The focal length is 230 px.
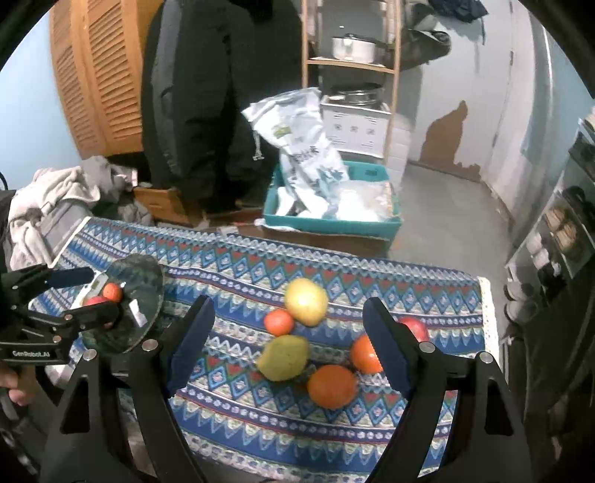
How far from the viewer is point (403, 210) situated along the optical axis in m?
1.09

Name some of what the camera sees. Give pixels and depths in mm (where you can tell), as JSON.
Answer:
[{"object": "yellow fruit", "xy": [306, 302], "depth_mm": 326}, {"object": "red fruit", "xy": [95, 300]}, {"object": "green mango", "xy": [285, 357], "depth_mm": 272}, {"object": "red apple", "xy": [415, 327]}, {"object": "small orange-red fruit", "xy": [279, 321], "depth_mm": 327}]

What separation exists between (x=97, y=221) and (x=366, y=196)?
799 mm

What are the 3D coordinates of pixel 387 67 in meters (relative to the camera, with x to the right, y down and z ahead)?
(0.314, -0.544, 0.517)

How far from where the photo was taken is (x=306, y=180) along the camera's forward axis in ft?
1.92

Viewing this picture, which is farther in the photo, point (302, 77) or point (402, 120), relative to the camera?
point (402, 120)

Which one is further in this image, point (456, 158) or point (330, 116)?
point (456, 158)

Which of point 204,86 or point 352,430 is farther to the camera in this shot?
point 204,86

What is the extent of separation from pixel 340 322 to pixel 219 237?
290mm

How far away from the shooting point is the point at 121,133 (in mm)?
696

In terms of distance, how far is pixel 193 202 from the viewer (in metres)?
0.97

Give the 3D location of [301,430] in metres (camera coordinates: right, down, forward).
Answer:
(0.018, 0.264, 0.238)

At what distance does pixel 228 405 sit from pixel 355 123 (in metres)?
0.77

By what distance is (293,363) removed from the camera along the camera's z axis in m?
0.27

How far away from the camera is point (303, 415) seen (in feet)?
0.84

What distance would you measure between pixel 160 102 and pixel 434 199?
1.40m

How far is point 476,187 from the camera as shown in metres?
1.24

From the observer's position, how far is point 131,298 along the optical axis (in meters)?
0.40
